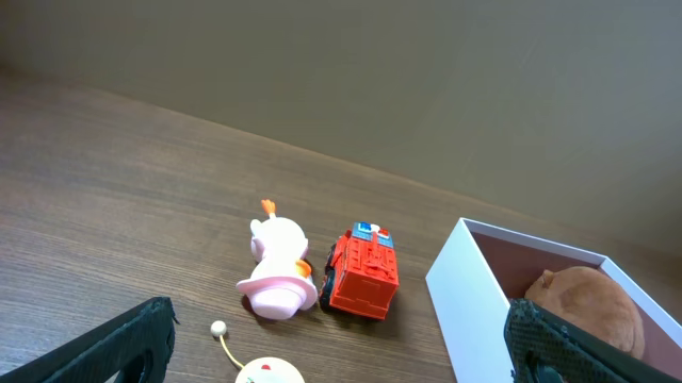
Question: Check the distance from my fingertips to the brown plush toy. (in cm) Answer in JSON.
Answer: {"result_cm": 35.3}

